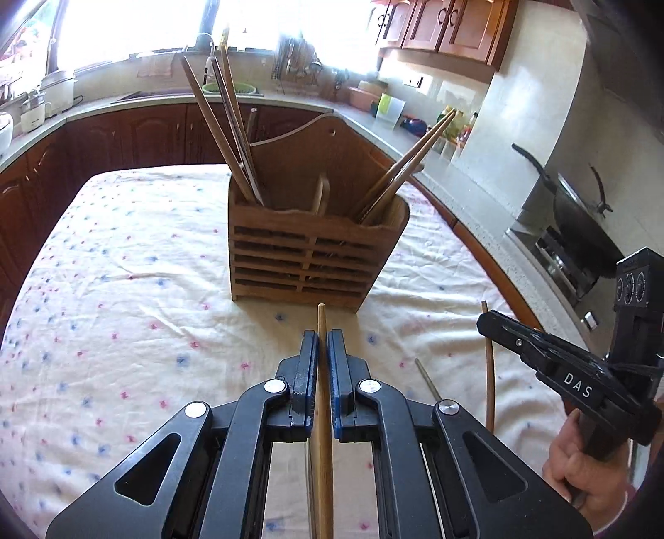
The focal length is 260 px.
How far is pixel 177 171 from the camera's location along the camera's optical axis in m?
0.406

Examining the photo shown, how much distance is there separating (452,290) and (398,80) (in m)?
1.730

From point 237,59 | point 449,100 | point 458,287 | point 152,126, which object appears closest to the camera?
point 458,287

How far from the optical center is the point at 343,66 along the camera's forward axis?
1.207 metres

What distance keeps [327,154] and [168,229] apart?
0.237 metres

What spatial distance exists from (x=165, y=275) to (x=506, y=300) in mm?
556

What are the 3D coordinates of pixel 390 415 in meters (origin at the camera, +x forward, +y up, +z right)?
(0.060, -0.039, 0.019)

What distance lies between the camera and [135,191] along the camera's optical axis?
1.140ft

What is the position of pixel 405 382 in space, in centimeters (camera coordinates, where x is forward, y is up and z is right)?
(23.4, -11.2, 8.8)

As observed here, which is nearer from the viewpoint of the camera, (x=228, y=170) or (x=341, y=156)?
(x=341, y=156)

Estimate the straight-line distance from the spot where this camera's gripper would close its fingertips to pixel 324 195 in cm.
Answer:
10.7

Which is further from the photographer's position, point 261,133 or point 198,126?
point 261,133

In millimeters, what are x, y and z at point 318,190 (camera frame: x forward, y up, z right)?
(199, 65, 0)

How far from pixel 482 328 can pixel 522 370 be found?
23.6cm

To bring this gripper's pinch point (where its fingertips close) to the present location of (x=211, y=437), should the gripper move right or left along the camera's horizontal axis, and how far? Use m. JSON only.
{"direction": "left", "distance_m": 0.030}

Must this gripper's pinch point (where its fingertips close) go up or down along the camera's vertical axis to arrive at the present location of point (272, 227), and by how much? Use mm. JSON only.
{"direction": "up", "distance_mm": 70}

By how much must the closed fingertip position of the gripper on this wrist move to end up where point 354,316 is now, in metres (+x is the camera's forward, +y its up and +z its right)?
(0.150, -0.014, 0.039)

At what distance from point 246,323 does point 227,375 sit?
2.30 inches

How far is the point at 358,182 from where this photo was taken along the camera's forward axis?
23.5 centimetres

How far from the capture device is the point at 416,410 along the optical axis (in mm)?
65

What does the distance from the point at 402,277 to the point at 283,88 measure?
57.35 inches

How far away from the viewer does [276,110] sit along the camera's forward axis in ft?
3.351

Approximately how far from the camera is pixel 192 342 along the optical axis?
21.0cm

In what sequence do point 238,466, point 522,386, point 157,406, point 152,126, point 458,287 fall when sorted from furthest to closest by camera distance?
point 152,126, point 458,287, point 522,386, point 157,406, point 238,466

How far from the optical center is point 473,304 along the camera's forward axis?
1.131ft

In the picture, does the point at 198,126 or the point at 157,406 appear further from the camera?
the point at 198,126

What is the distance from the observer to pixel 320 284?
24.9cm
